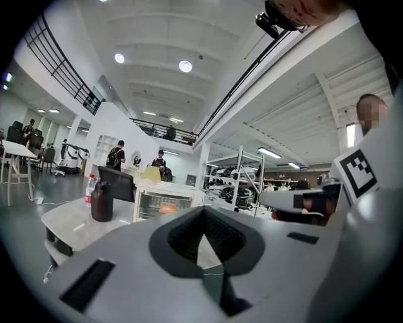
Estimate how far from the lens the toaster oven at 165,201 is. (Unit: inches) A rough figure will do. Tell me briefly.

Along the camera's viewing axis, the toaster oven at 165,201 is 23 in out.

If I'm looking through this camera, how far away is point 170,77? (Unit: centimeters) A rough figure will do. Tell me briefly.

The estimated depth of point 170,77 from the camera is 361 cm.

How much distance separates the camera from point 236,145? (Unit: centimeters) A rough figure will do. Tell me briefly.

The estimated depth of point 236,145 from the camera is 413 cm.

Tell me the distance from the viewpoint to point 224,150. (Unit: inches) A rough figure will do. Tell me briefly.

The camera is separated from point 224,150 by 191 in.

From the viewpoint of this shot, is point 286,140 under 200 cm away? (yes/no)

No

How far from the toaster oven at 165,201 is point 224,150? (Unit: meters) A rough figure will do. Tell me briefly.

Measured in 3D, the distance from point 224,150 to the toaster oven at 165,201 is 4.54 m.

